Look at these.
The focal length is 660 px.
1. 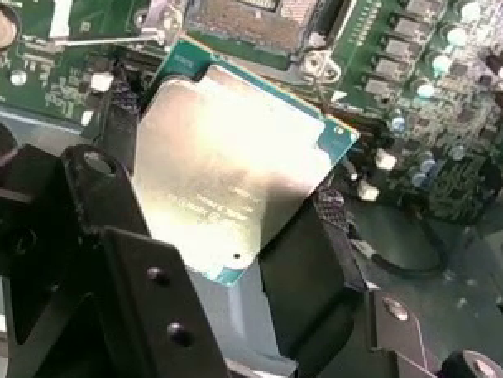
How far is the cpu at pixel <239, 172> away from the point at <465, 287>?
21.6 cm.

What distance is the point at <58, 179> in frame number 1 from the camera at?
10.7 cm.

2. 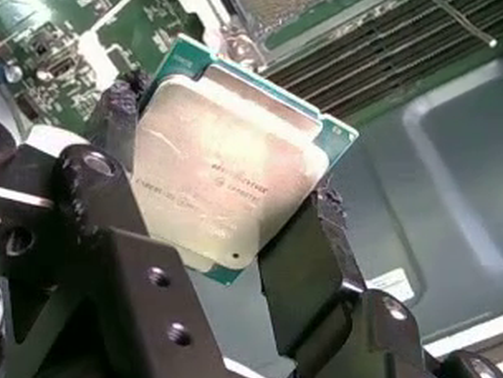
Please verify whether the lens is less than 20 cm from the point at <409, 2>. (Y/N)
N.

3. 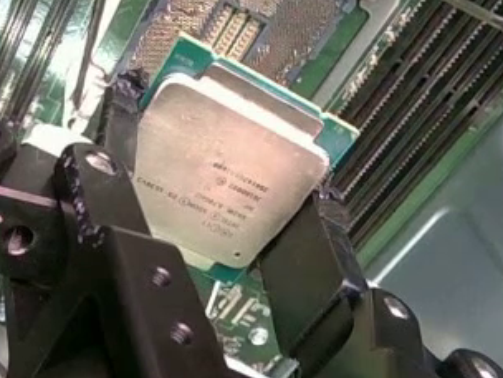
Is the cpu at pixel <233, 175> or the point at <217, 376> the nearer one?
The point at <217, 376>.

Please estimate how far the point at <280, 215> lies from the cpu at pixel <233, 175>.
1.6 cm.

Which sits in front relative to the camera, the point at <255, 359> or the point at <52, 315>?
The point at <52, 315>.

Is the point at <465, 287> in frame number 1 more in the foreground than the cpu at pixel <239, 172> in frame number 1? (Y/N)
N.

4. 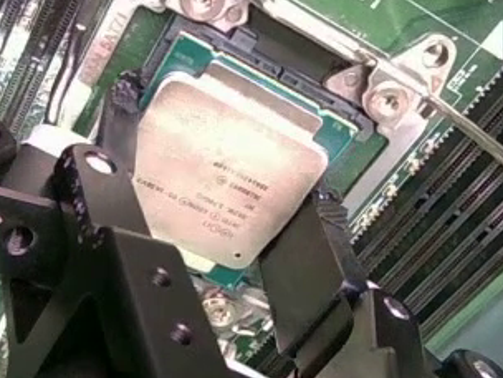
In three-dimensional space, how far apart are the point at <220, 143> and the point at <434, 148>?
5.2 cm.

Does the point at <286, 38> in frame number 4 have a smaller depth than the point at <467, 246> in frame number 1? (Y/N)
Y.

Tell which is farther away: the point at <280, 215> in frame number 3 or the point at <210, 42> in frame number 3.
The point at <210, 42> in frame number 3.

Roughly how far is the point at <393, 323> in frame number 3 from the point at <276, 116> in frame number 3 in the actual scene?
5.3 cm.

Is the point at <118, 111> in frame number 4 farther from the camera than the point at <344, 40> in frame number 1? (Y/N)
N.

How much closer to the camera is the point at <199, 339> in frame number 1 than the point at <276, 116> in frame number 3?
6.9 cm.

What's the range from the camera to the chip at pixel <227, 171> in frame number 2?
14.6 cm.

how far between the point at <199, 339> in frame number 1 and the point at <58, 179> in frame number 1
4.3 cm.

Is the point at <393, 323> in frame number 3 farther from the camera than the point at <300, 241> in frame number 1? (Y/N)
N.

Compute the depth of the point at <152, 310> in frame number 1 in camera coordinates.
7.9 cm.

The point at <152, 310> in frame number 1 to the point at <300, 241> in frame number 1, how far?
7.2 cm.

